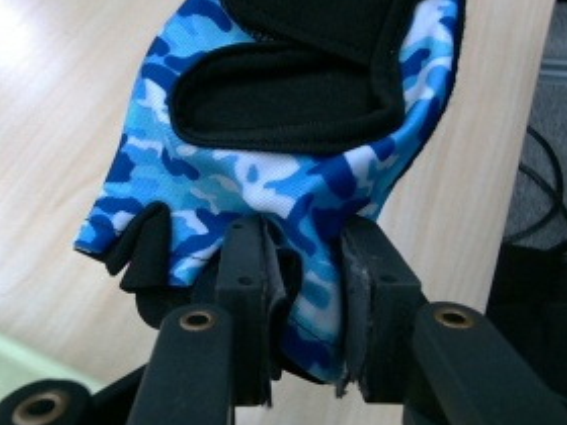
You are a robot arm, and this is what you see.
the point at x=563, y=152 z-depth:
0.930 metres
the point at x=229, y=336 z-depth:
0.063 metres
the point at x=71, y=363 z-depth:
0.223 metres
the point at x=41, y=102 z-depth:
0.355 metres
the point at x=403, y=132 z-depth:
0.087 metres
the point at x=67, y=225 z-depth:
0.276 metres
